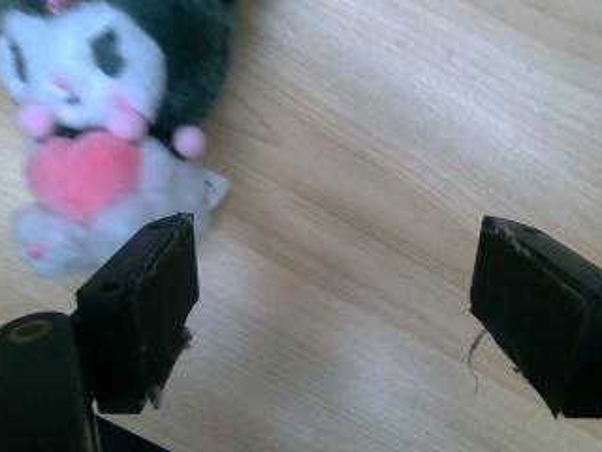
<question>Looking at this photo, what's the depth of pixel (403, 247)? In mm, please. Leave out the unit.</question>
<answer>167</answer>
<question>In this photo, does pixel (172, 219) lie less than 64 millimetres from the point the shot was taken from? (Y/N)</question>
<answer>N</answer>
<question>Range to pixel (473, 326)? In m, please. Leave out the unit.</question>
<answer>0.17</answer>
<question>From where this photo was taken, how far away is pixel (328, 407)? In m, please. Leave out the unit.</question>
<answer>0.17</answer>
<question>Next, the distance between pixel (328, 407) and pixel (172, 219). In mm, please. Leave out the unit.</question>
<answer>117</answer>
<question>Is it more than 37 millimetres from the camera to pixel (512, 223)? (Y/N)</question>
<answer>Y</answer>
